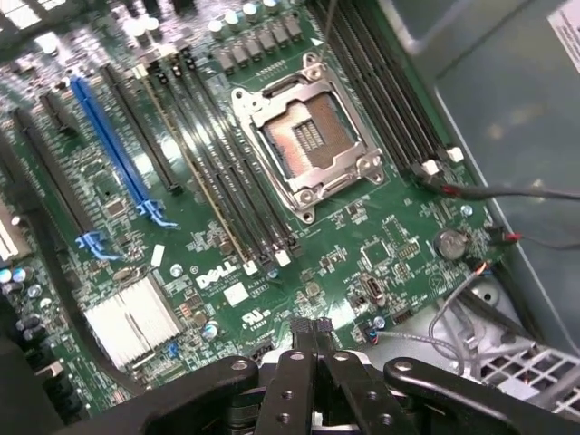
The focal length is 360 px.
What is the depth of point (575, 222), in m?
0.20
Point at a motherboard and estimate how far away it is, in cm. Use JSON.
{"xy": [210, 160], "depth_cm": 23.3}
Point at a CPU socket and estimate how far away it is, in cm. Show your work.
Pixel: (314, 149)
Edges: (276, 81), (339, 190)
Apparent size = sqrt((339 - 276)**2 + (190 - 81)**2) = 126 px
Real size ~ 8.4 cm
Depth = focal length * real size / apparent size = 360 * 8.4 / 126 = 24.0 cm
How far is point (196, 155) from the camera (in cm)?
23.5
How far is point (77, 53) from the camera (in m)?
0.23
